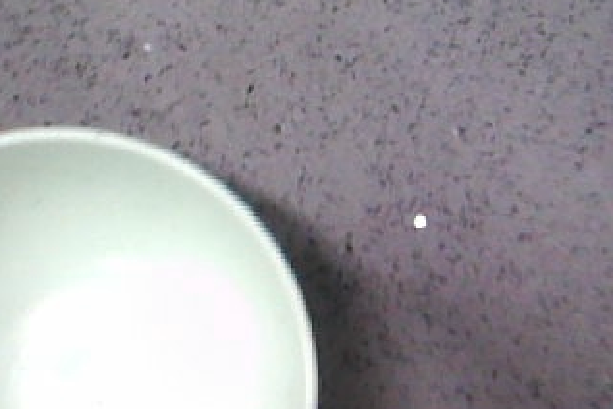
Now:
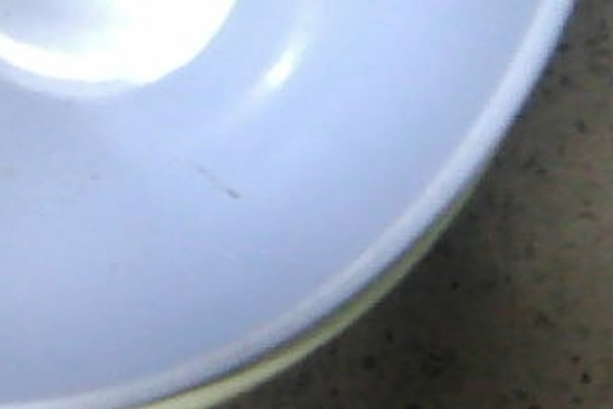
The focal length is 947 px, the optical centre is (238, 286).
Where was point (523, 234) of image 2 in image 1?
out of view
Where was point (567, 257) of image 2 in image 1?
out of view
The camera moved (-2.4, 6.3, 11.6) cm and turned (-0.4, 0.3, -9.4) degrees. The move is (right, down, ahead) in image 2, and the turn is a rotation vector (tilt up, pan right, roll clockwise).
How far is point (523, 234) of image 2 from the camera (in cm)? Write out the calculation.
Same point in image 1: out of view, so can't triangulate
Depth: about 16.0 cm
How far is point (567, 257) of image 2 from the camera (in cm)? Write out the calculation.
Same point in image 1: out of view, so can't triangulate
Depth: about 15.9 cm
